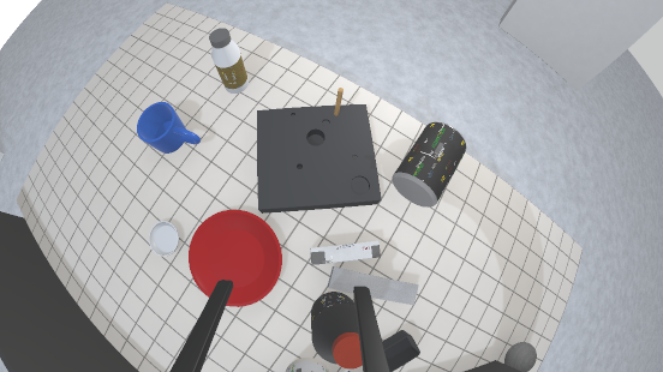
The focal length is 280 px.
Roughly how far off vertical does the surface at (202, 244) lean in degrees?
61°

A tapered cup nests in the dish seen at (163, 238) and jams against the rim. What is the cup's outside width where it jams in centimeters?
5.1 centimeters

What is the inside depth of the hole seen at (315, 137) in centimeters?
1.8 centimeters

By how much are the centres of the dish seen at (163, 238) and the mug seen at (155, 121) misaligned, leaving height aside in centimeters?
17.3 centimeters

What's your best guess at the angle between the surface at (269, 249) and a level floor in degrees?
29°

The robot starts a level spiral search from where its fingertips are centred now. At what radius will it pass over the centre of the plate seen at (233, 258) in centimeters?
9.8 centimeters

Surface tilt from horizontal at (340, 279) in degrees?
0°

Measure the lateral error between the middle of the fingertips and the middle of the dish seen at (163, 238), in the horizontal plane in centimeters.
21.6 centimeters

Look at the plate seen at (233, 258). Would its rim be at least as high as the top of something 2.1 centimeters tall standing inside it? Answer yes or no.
no

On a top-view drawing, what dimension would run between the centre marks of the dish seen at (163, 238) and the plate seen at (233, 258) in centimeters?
11.7 centimeters

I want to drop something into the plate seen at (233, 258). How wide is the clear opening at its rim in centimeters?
12.8 centimeters

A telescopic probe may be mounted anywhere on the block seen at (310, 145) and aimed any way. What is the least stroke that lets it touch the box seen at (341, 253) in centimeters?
5.5 centimeters

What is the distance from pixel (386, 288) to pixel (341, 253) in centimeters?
8.0 centimeters

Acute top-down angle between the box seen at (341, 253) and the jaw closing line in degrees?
7°

